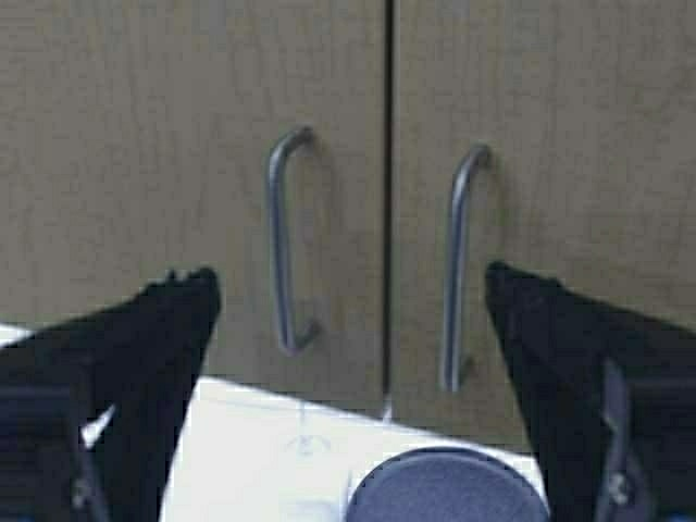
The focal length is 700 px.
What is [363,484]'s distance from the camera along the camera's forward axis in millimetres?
669
